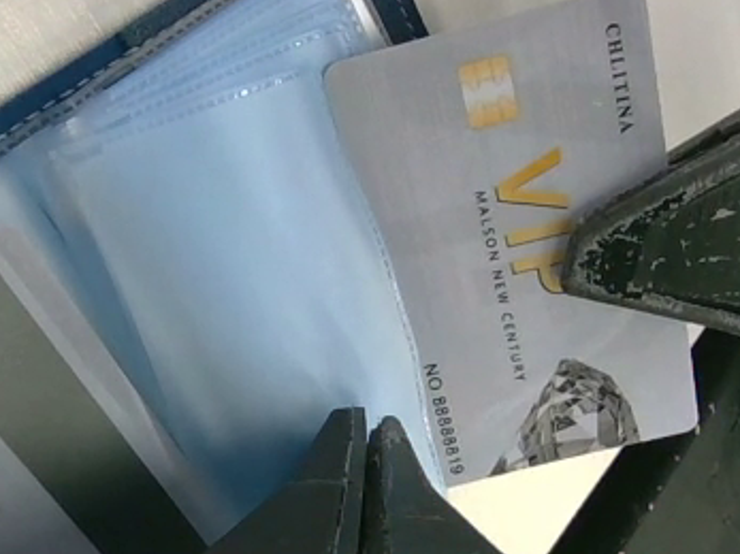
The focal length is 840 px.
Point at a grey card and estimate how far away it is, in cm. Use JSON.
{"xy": [495, 133], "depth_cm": 14.2}
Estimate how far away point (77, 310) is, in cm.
11.6
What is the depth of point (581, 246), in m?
0.145
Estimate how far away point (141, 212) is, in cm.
12.1
